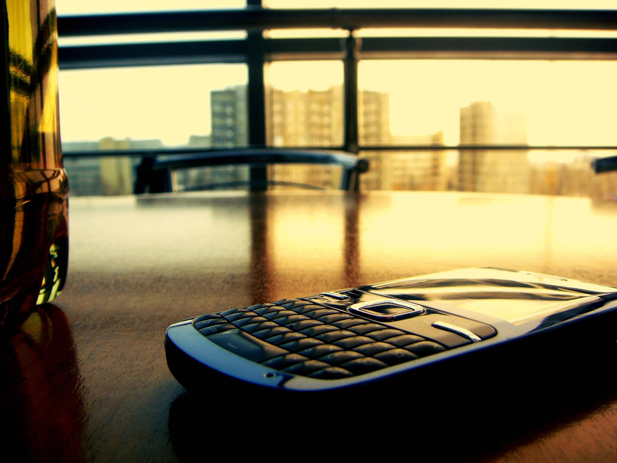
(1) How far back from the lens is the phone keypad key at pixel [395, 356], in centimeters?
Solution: Approximately 17.0 centimeters.
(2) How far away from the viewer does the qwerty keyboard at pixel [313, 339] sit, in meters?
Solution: Approximately 0.172 meters.
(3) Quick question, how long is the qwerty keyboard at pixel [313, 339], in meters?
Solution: Approximately 0.055 meters.
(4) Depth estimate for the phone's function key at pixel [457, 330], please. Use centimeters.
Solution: Approximately 17.3 centimeters.
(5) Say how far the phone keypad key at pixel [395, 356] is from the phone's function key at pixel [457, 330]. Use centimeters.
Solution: Approximately 1.5 centimeters.
